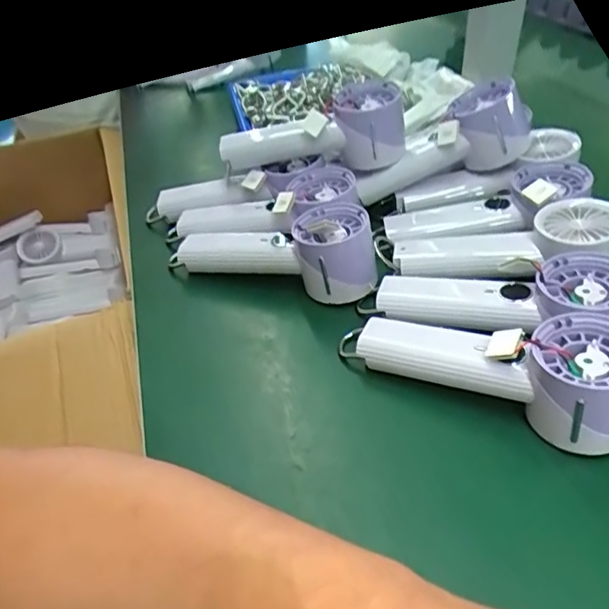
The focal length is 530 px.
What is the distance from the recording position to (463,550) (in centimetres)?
30.7

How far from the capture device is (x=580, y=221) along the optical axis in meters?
0.400

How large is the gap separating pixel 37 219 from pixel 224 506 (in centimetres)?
69.0

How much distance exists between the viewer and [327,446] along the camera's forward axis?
34.3 centimetres

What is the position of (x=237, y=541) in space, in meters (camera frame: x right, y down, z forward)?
(-0.028, 0.100, 0.222)

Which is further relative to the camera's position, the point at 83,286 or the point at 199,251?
the point at 83,286

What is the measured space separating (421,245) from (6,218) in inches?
26.09

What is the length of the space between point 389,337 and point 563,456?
13.1 centimetres

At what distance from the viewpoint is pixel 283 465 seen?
329 millimetres

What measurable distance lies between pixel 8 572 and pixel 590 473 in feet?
1.039

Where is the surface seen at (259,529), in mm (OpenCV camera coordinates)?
(-19, 97, 228)

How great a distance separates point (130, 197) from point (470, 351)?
40.8 centimetres

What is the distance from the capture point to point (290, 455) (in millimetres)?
333

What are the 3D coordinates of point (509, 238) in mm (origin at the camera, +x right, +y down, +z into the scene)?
(170, -55, 438)

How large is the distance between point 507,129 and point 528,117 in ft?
0.187

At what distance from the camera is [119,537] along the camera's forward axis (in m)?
0.232

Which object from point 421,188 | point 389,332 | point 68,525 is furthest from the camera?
point 421,188

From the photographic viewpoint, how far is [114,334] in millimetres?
456

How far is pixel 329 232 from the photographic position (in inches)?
16.70

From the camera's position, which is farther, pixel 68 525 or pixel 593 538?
pixel 593 538

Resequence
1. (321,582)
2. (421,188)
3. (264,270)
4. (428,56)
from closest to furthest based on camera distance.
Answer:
(321,582), (264,270), (421,188), (428,56)

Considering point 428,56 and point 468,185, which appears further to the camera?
point 428,56

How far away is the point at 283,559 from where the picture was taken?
21.0 cm
